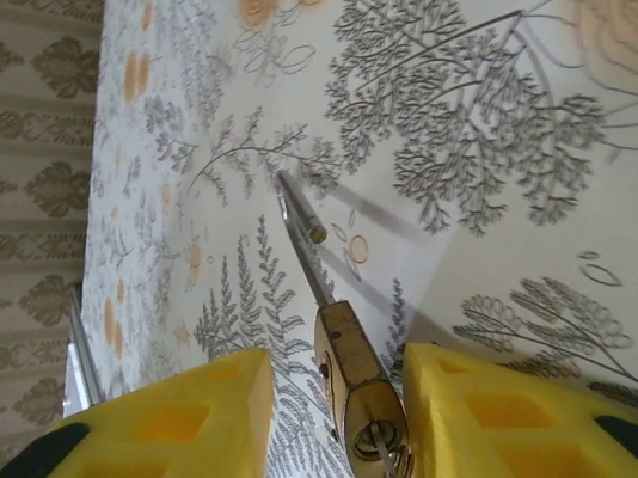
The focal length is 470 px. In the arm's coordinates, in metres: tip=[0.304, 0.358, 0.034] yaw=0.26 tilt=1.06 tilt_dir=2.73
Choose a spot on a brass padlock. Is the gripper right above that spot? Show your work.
Brass padlock: at (361, 377)
Spot straight below the gripper: (341, 368)
Error right in the image ≈ 0.005 m
Error up in the image ≈ -0.001 m
Image right, in the arm's axes = (cos(yaw), sin(yaw)) = (cos(0.26), sin(0.26)) = (0.966, 0.257)
Image up, in the arm's axes = (-sin(yaw), cos(yaw)) = (-0.257, 0.966)
Move = error right · image right + error up · image up = 0.005 · (0.966, 0.257) + (-0.001) · (-0.257, 0.966) = (0.005, 0.000) m
Goal = tip + move = (0.304, 0.358) + (0.005, 0.000) = (0.309, 0.358) m
Distance to move = √(0.005² + 0.000²) = 0.005 m
Lined up (within 0.02 m)? 0.005 < 0.02, so yes
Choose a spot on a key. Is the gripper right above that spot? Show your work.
Key: at (393, 458)
Spot straight below the gripper: (341, 368)
Error right in the image ≈ 0.008 m
Error up in the image ≈ -0.017 m
Image right, in the arm's axes = (cos(yaw), sin(yaw)) = (cos(0.26), sin(0.26)) = (0.966, 0.257)
Image up, in the arm's axes = (-sin(yaw), cos(yaw)) = (-0.257, 0.966)
Move = error right · image right + error up · image up = 0.008 · (0.966, 0.257) + (-0.017) · (-0.257, 0.966) = (0.012, -0.014) m
Goal = tip + move = (0.304, 0.358) + (0.012, -0.014) = (0.316, 0.344) m
Distance to move = √(0.012² + (-0.014)²) = 0.018 m
Lined up (within 0.02 m)? 0.018 < 0.02, so yes
